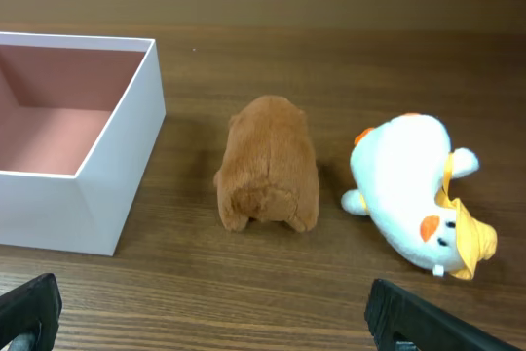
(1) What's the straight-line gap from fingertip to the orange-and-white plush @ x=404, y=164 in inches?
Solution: 8.1 inches.
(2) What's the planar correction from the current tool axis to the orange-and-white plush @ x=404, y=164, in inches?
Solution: Right by 5.5 inches / down by 0.8 inches.
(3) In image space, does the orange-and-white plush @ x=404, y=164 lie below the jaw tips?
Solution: No.
